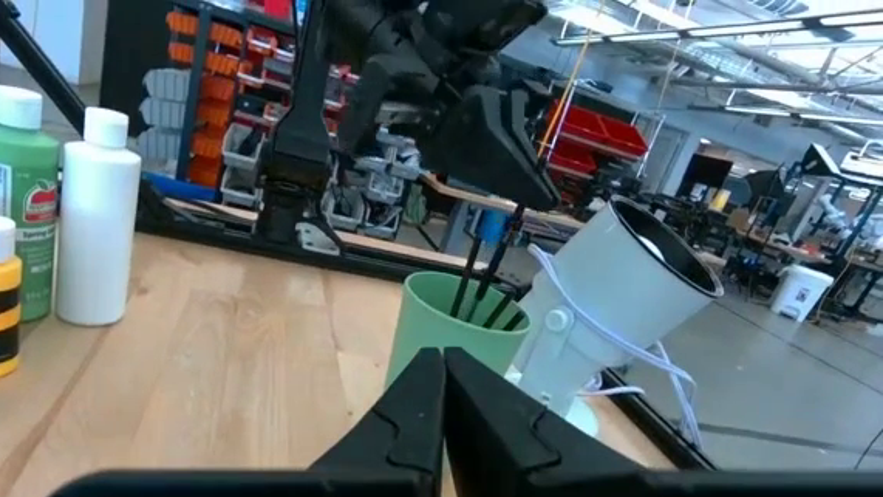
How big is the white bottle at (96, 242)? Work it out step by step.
Actual size ~ 16.1 cm
Edge pixels: (91, 323), (105, 110)
Size in the image = sqrt((105 - 91)**2 + (323 - 110)**2) = 213 px
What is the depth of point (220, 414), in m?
0.345
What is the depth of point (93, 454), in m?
0.284
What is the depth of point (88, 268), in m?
0.375
